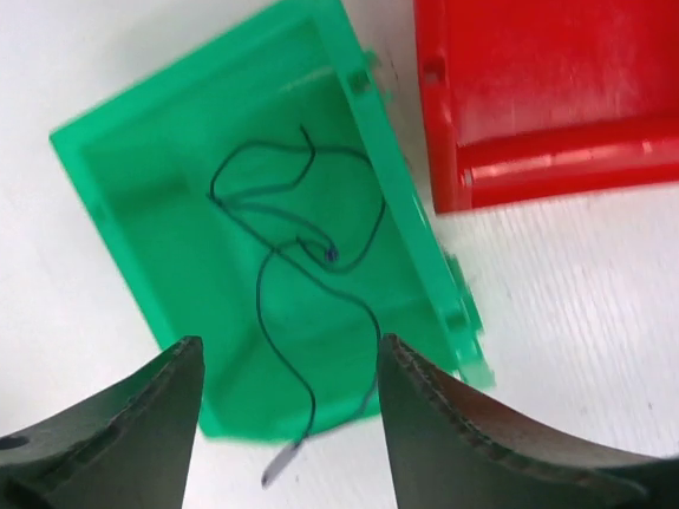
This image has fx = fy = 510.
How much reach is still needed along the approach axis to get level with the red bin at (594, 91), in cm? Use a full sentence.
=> The forward distance from the fingertips along the gripper's pointing direction to the red bin at (594, 91) is 12.2 cm.
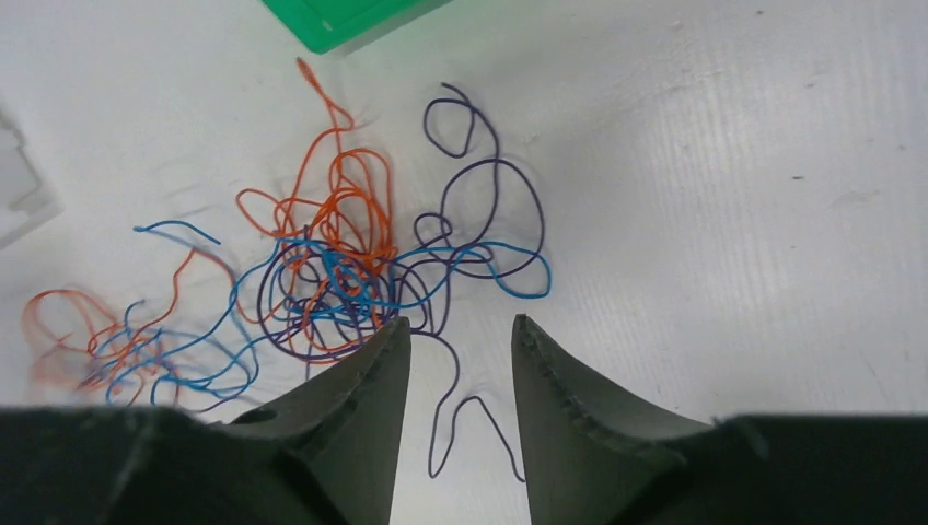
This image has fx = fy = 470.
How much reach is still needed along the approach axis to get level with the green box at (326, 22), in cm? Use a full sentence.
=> The forward distance from the fingertips along the gripper's pointing direction to the green box at (326, 22) is 13.2 cm.
